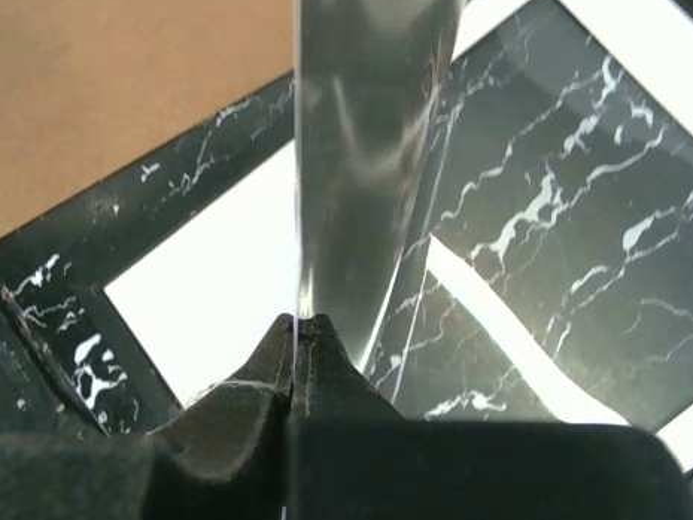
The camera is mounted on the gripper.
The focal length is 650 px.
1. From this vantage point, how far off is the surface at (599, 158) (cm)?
It's roughly 41 centimetres from the lens.
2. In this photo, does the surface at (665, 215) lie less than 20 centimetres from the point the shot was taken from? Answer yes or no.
No.
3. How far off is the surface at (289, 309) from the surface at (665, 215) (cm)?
That's roughly 24 centimetres.
